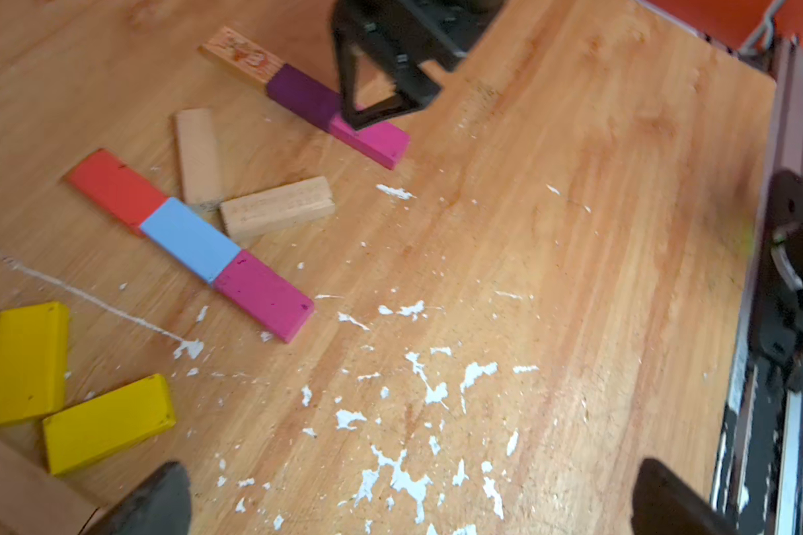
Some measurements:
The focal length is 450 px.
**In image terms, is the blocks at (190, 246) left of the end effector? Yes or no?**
yes

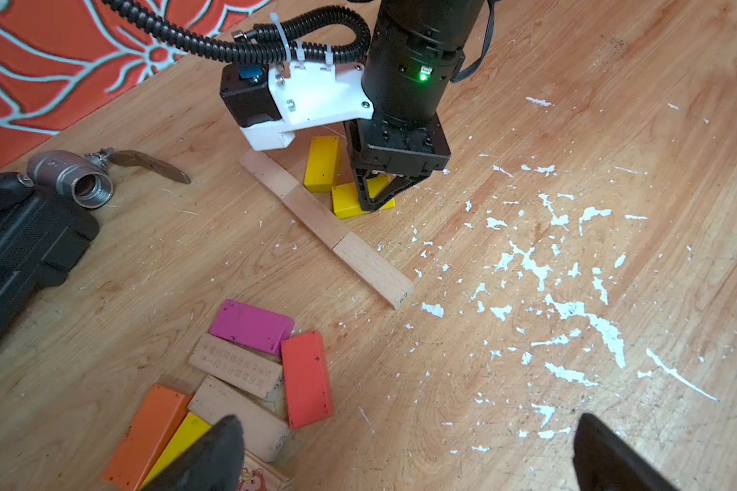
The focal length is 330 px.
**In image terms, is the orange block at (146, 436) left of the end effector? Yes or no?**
yes

